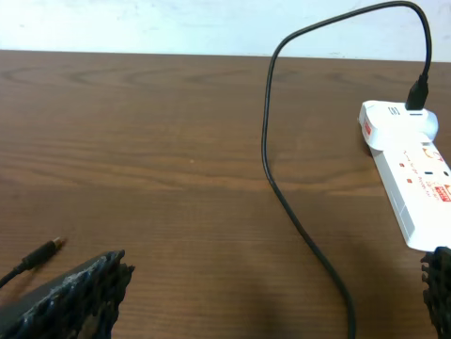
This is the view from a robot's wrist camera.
To point right at the black plug at (419, 89), I need to shift 14.5 cm right and 1.7 cm up.
The arm's lateral step to align the jaws with the white adapter at (440, 221) is 13.1 cm right.
The white adapter at (440, 221) has a depth from the camera of 23.5 cm.
The gripper's remaining advance to be level with the black plug at (419, 89) is 23.1 cm.
